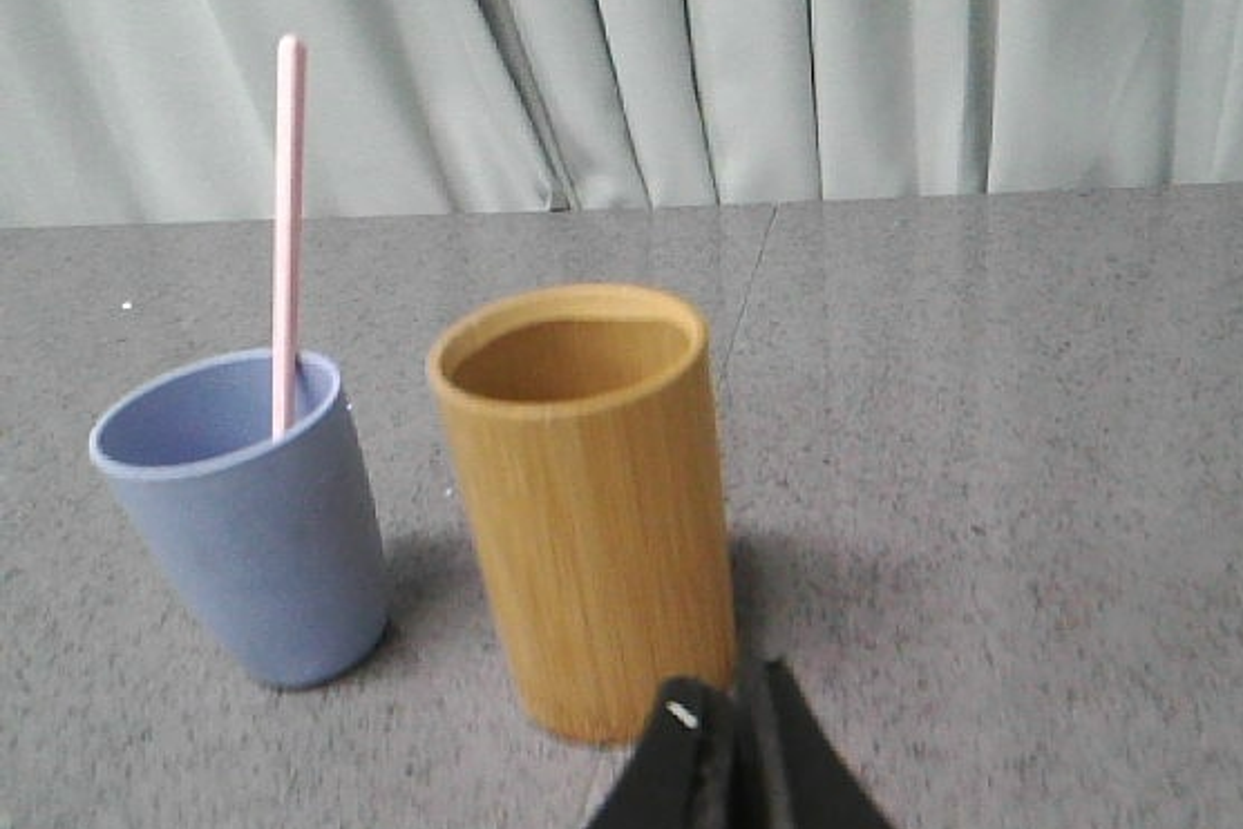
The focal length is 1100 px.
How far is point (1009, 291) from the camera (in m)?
0.604
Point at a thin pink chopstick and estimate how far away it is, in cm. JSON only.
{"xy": [291, 48], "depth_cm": 36.9}
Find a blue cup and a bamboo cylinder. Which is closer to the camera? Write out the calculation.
Blue cup: at (260, 526), depth ≈ 34.5 cm
Bamboo cylinder: at (584, 472), depth ≈ 30.3 cm
Depths: 30.3 < 34.5
Answer: bamboo cylinder
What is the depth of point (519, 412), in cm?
29.3
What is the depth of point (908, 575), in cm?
41.7
